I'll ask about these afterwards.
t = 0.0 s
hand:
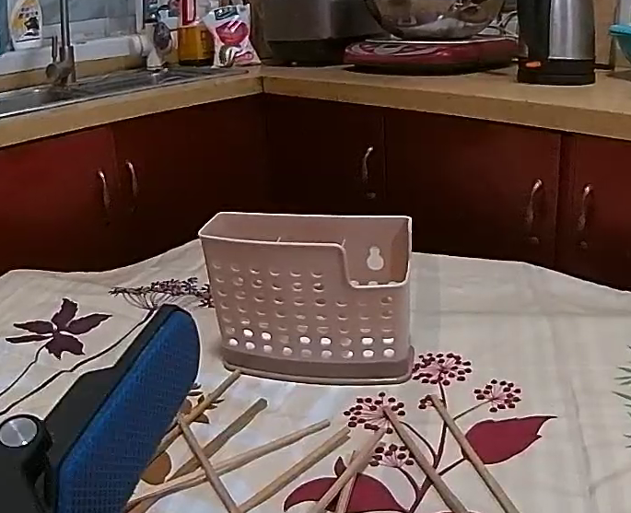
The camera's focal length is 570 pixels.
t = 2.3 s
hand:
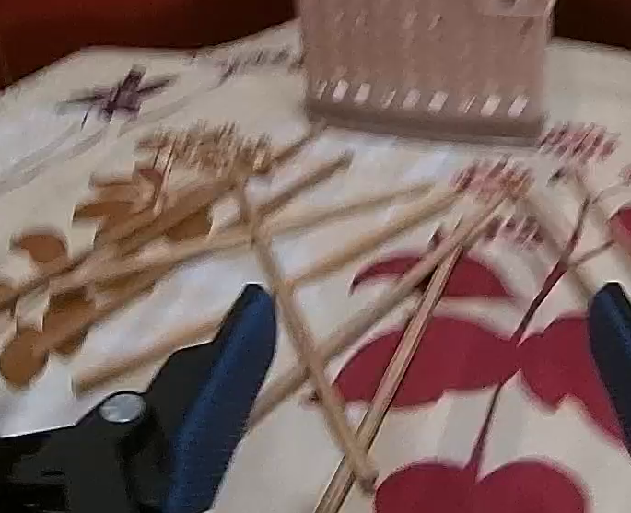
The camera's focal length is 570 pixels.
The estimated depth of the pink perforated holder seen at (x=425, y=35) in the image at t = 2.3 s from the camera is 354 mm.
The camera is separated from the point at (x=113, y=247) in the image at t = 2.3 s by 343 mm.
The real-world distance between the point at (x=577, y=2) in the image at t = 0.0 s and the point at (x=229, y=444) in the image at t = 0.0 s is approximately 879 mm.
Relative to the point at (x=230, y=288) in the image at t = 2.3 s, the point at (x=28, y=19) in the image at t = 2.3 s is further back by 494 mm.
